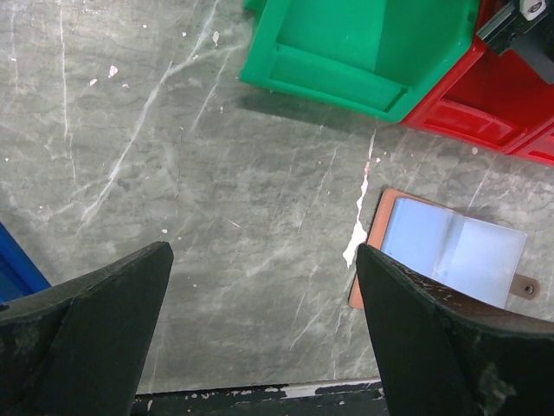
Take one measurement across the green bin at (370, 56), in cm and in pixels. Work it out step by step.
Actual span ≈ 12.6 cm
Edges: (247, 61), (457, 61)
Span in the image = 457 - 247 = 210 px
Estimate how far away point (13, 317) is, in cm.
6.6
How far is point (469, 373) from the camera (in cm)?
6.9
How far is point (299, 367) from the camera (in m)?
0.281
